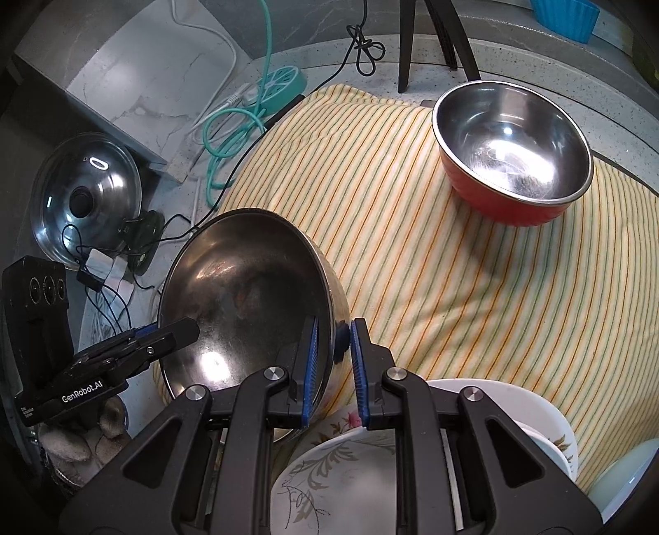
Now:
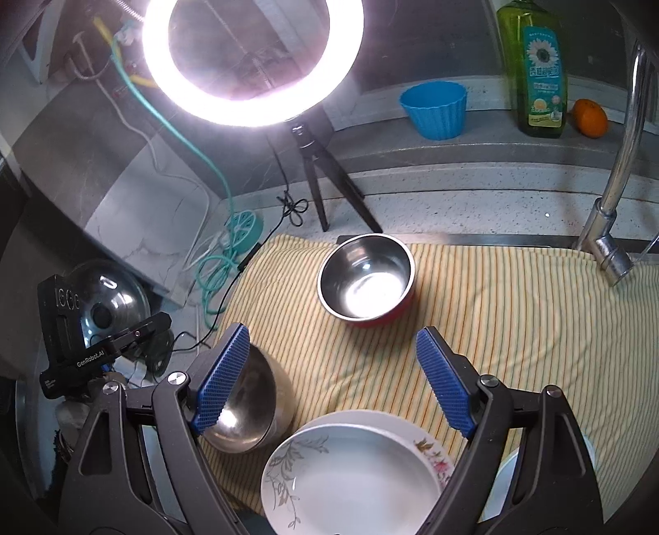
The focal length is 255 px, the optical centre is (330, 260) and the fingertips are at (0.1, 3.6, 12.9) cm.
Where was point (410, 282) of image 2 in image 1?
[587, 177]
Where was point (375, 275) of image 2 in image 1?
[516, 147]
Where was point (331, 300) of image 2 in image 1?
[454, 150]
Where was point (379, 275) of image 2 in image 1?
[521, 150]
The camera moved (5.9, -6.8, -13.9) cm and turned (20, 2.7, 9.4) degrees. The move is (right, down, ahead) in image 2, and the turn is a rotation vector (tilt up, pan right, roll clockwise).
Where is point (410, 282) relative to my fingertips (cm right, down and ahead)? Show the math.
Same point in image 1: (587, 177)
Lens distortion: too large to triangulate
Depth by eye: about 24.3 cm
Right of the camera: about 7.9 cm
Down from the camera: about 2.1 cm
From the fingertips = (right, down, depth) - fingertips = (7.9, 2.1, 24.3) - (0.1, 3.6, 12.9) = (7.8, -1.5, 11.4) cm
Would the fingertips close on that exact spot? no
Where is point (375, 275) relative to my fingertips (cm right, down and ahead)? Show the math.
Same point in image 1: (516, 147)
Lens distortion: too large to triangulate
Depth by eye: about 30.5 cm
Right of the camera = (x - centre x) * depth / focal length = (375 - 330) * 30.5 / 255 = 5.4 cm
Down from the camera = (y - centre y) * depth / focal length = (275 - 260) * 30.5 / 255 = 1.8 cm
From the fingertips = (right, down, depth) - fingertips = (5.4, 1.8, 30.5) - (0.1, 3.6, 12.9) = (5.3, -1.8, 17.6) cm
Would the fingertips close on that exact spot? no
